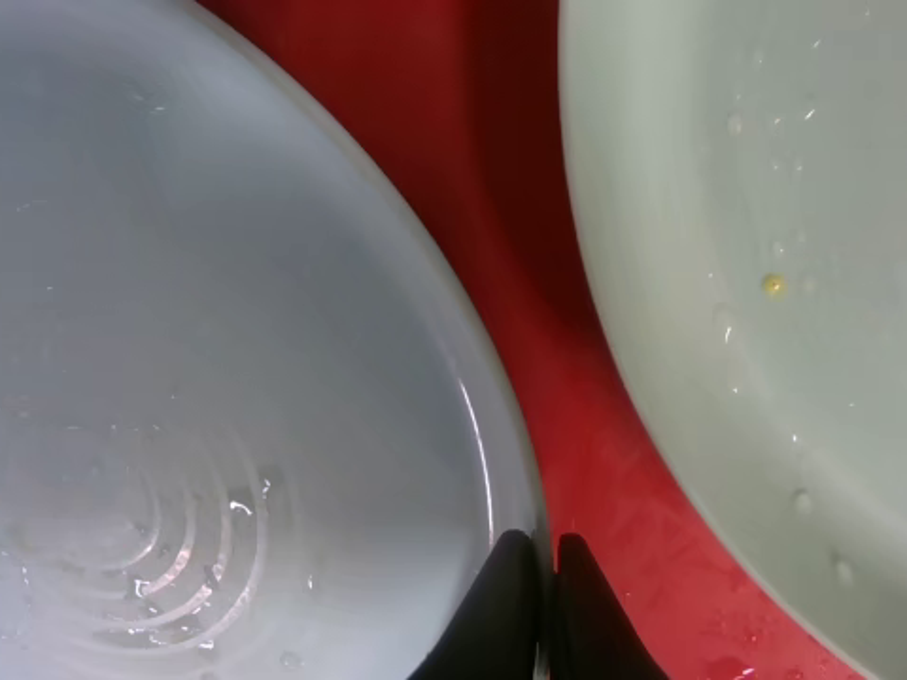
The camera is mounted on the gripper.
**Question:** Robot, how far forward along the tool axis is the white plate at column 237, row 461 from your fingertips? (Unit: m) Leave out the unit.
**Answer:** 0.020

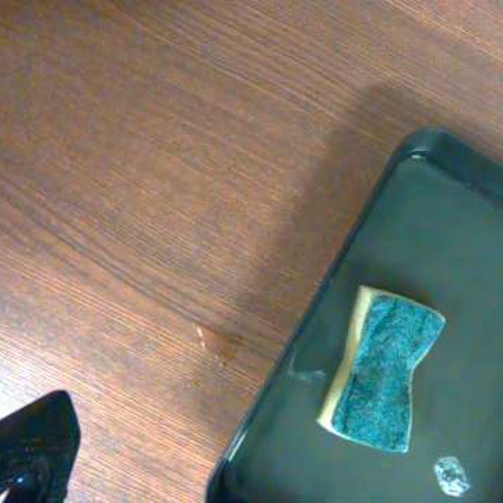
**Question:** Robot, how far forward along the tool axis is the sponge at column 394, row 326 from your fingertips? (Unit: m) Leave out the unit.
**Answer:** 0.159

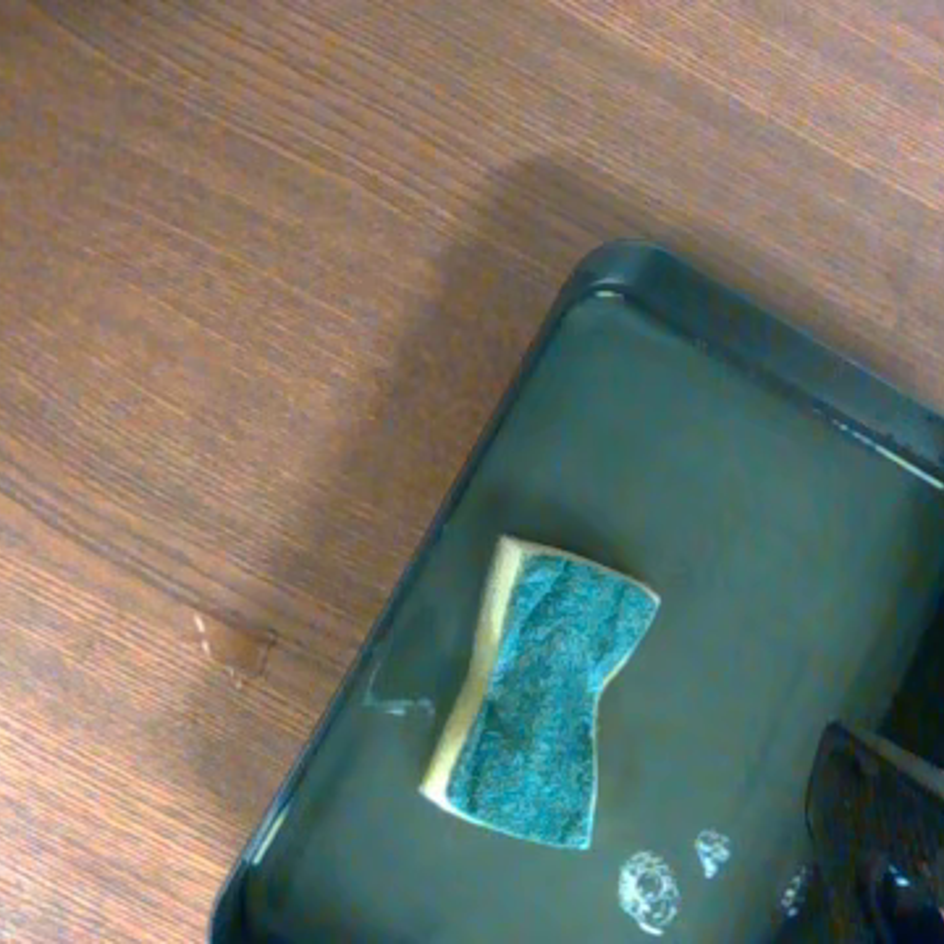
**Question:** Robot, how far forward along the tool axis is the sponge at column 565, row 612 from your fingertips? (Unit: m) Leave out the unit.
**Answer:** 0.159

